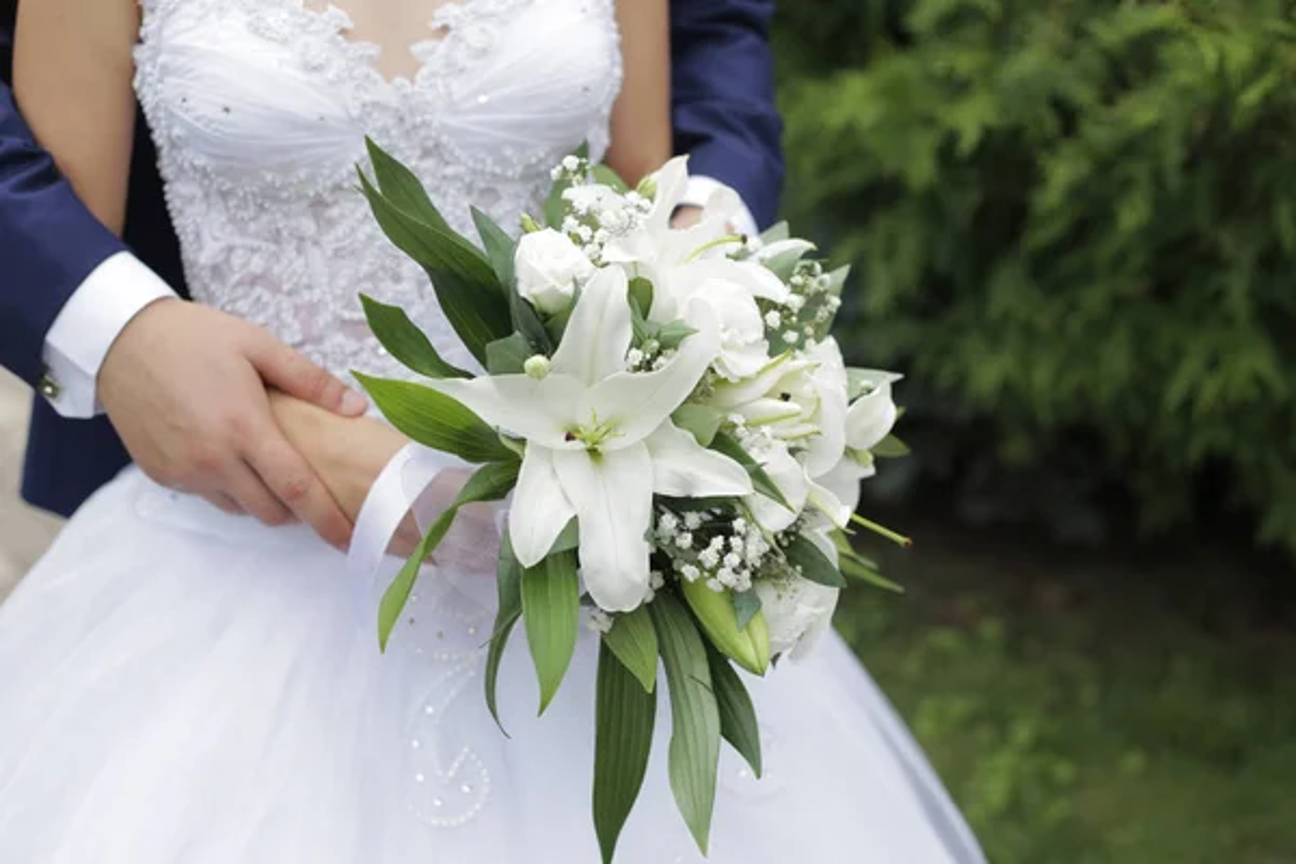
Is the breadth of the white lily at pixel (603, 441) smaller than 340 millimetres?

Yes.

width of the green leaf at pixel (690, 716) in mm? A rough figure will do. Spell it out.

Twenty-two millimetres.

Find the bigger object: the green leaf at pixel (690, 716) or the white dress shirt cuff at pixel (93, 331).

The green leaf.

